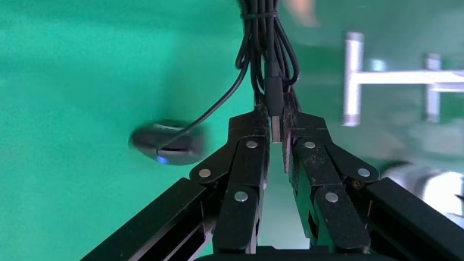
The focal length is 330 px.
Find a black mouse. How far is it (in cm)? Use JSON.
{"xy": [182, 153], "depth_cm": 29.9}
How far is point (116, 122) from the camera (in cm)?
29.9
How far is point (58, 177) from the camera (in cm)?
27.2
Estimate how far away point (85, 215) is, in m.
0.285
